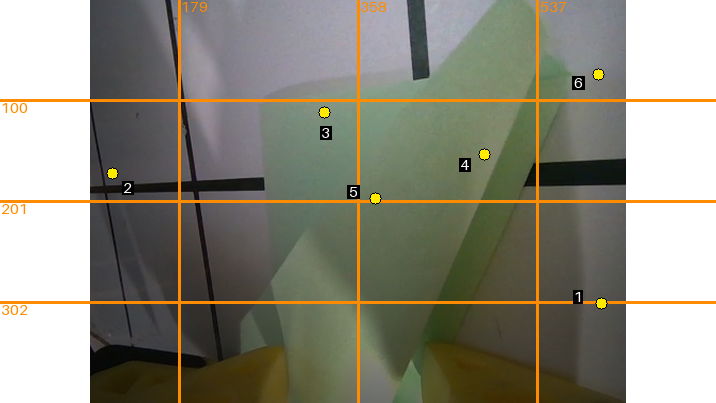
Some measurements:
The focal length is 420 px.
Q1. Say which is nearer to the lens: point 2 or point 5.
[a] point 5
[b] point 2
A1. a

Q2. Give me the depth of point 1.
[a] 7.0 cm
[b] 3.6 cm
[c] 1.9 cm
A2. a

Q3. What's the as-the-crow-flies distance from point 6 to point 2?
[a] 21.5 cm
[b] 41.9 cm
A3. a

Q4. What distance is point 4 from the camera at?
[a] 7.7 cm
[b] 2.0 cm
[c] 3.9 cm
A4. a

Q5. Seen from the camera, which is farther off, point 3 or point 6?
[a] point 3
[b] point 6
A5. a

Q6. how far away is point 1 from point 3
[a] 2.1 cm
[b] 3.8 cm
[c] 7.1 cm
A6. c

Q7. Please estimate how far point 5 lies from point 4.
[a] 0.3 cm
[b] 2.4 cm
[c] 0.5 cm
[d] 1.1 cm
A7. b

